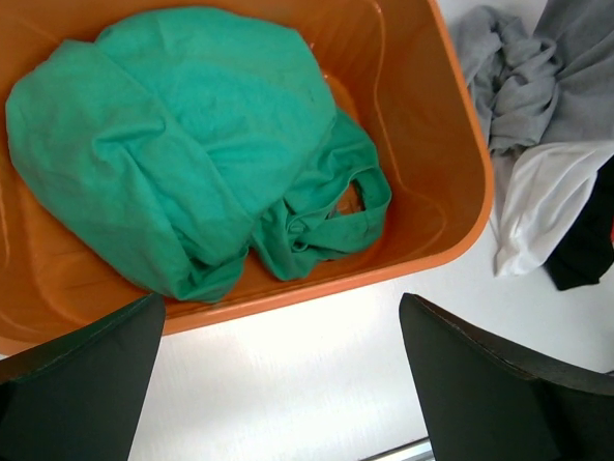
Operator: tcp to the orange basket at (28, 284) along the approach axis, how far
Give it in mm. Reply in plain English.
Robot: Approx. 111 millimetres.
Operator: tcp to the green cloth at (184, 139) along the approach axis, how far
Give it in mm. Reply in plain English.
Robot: Approx. 195 millimetres.
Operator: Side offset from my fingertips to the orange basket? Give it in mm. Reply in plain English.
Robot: Around 211 millimetres to the left.
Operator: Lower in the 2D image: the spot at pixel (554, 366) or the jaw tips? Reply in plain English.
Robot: The spot at pixel (554, 366) is lower in the 2D image.
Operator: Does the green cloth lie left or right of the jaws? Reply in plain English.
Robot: For the green cloth, it's left.
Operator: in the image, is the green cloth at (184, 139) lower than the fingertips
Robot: No.
